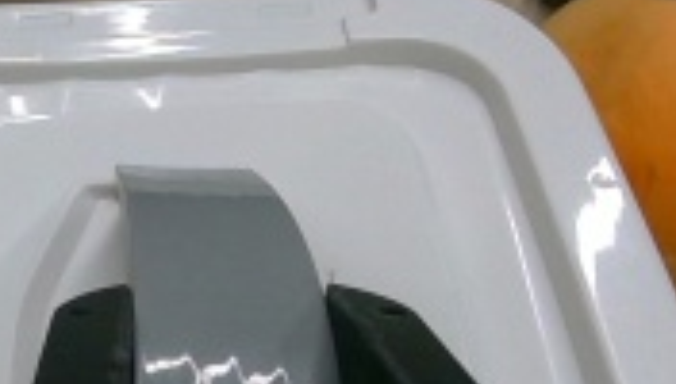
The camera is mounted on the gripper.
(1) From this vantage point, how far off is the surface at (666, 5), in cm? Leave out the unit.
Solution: 33.8
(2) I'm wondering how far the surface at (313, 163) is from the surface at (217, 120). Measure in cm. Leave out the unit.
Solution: 2.3
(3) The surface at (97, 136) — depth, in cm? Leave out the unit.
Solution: 17.7
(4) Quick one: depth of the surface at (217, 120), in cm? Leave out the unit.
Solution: 18.2
